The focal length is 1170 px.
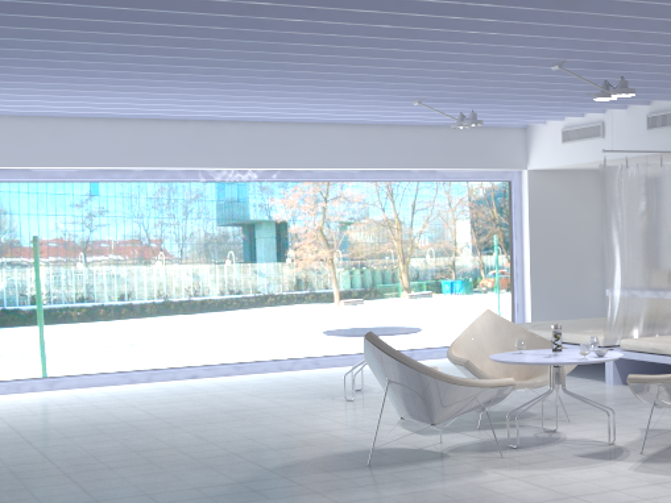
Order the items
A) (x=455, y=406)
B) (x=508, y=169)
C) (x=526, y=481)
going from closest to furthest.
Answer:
(x=526, y=481) → (x=455, y=406) → (x=508, y=169)

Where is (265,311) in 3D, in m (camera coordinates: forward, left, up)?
(13.33, 0.78, -0.68)

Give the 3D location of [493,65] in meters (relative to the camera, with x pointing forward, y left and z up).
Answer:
(8.39, -1.14, 1.34)

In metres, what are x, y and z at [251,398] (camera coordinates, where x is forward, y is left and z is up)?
(9.72, 0.69, -1.22)

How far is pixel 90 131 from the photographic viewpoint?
1081 cm

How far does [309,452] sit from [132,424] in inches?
75.8

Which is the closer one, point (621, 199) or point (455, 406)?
point (455, 406)

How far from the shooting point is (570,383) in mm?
9851

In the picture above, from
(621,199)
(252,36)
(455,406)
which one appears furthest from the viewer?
(621,199)

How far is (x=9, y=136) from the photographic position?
1054cm

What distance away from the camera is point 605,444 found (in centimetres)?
692

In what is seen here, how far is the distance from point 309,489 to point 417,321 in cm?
815

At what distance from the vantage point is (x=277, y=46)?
738cm

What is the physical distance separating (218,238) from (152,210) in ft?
2.59

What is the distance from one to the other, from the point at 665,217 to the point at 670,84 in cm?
117

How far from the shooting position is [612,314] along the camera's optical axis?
9.70 meters

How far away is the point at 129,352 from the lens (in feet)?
41.8

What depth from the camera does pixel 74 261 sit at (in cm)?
1251

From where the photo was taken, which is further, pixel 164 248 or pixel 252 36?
pixel 164 248

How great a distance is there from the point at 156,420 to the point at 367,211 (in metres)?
5.70

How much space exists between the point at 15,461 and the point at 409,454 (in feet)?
7.84

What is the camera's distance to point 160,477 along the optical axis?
651 cm
